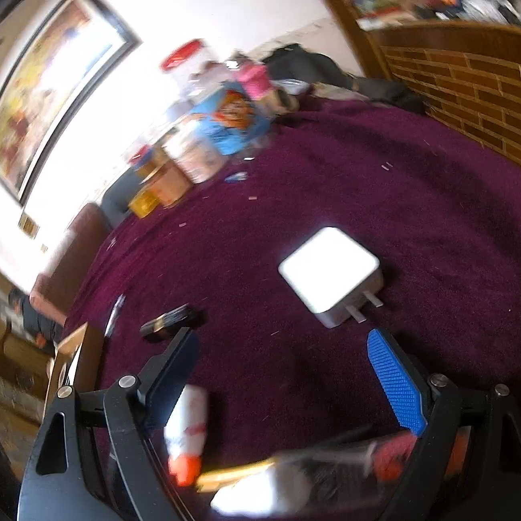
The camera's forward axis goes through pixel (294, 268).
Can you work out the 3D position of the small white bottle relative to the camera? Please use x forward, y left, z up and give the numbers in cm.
(12.7, 6.5, -11.2)
